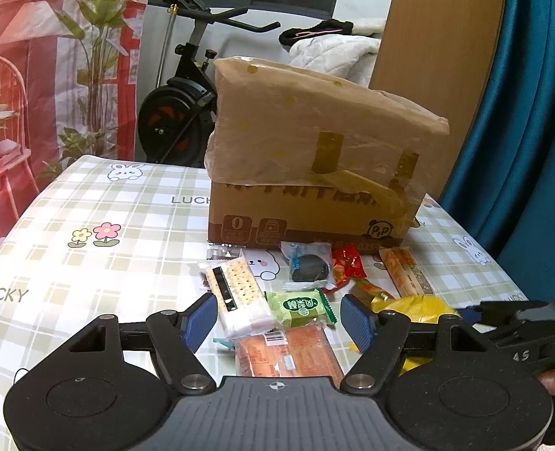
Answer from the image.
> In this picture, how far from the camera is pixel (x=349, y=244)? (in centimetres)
39.1
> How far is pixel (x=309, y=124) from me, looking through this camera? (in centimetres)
28.2
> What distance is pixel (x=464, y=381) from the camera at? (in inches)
2.0
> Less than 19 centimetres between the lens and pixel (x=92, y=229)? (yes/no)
No
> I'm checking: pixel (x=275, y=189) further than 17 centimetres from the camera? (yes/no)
Yes
